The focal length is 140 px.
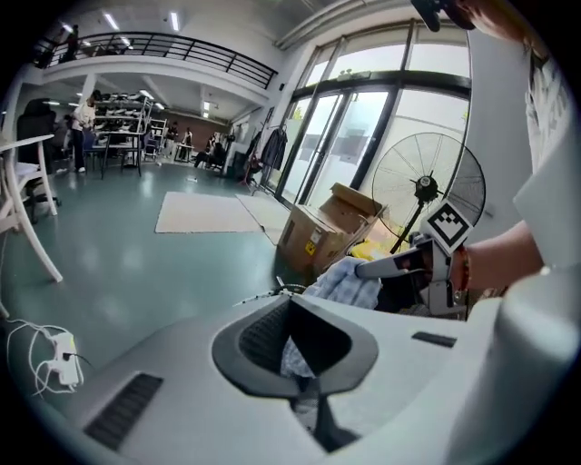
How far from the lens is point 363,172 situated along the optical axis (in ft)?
5.06

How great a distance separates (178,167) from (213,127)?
14.292 feet

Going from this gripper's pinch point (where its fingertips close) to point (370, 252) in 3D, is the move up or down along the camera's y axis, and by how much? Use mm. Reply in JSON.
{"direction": "down", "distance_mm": 50}

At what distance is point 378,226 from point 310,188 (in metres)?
1.26

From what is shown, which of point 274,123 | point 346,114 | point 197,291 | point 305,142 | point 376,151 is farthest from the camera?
point 274,123

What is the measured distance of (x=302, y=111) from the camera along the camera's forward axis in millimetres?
2480

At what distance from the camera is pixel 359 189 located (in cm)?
161.9

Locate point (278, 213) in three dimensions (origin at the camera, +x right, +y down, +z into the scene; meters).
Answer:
(-0.169, -0.277, 2.172)

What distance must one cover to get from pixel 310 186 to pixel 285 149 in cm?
126.4

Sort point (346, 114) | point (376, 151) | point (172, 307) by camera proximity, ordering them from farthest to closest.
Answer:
1. point (346, 114)
2. point (376, 151)
3. point (172, 307)

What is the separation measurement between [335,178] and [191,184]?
236.4 cm

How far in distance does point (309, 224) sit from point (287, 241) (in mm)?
317

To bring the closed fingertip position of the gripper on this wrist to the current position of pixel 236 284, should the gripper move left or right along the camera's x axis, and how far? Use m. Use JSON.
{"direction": "left", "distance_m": 0.343}

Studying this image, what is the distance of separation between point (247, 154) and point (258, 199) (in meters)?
1.27

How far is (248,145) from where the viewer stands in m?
3.40

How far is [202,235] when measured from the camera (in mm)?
1075

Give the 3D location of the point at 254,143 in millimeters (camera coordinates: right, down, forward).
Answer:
(-736, -1883, 2638)

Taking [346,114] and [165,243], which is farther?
[346,114]

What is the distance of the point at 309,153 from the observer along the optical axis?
2.30 metres

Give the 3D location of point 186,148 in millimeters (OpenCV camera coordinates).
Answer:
(-4326, -3511, 4524)

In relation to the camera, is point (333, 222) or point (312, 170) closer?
point (333, 222)

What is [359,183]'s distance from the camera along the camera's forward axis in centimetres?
159.9

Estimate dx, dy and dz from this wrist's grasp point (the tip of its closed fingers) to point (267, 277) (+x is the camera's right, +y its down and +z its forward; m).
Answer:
(-0.167, 0.288, 0.874)

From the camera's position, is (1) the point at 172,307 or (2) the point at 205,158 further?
(2) the point at 205,158

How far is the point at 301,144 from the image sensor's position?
8.075 ft

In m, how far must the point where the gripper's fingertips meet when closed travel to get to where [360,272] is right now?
0.15

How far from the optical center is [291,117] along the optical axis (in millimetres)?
2782
